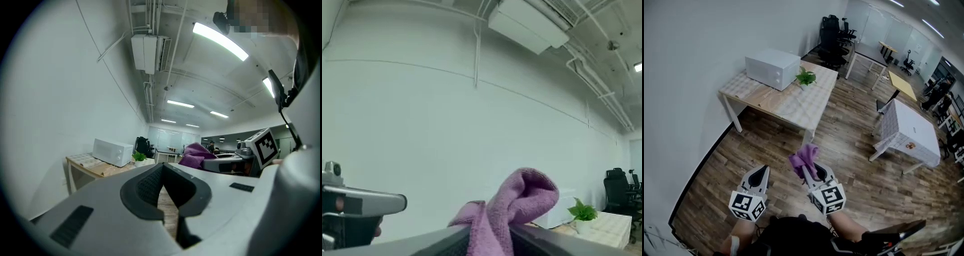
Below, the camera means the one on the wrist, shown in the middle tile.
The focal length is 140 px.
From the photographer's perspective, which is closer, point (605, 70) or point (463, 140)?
point (463, 140)

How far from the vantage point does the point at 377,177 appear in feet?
2.934

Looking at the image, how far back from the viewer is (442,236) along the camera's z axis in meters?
0.069

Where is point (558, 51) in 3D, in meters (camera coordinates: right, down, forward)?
(1.360, -1.470, 2.221)

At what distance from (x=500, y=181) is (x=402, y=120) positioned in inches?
44.15

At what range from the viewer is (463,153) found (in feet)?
4.154

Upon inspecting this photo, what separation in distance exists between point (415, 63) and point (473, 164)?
1181 mm

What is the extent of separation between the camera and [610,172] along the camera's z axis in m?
1.844

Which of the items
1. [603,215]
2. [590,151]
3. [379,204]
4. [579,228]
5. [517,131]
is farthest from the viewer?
[590,151]

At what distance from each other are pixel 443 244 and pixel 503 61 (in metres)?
2.041

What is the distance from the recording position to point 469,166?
1255 mm

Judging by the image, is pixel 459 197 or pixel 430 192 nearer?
pixel 430 192

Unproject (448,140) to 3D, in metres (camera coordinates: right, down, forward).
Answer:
(-0.310, 0.110, 1.238)

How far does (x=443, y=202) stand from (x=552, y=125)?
5.990 feet

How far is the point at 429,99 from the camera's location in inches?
50.06

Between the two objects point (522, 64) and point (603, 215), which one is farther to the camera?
point (522, 64)

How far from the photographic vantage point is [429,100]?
126.9cm

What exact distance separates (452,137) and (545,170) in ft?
4.285

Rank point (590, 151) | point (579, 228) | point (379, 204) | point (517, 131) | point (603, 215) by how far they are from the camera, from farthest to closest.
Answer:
point (590, 151)
point (517, 131)
point (603, 215)
point (579, 228)
point (379, 204)

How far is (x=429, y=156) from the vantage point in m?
1.123

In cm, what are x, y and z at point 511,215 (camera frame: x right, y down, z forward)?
(2.3, 6.7, 8.7)

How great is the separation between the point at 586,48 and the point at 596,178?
272.5cm

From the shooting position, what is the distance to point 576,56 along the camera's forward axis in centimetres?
177.6
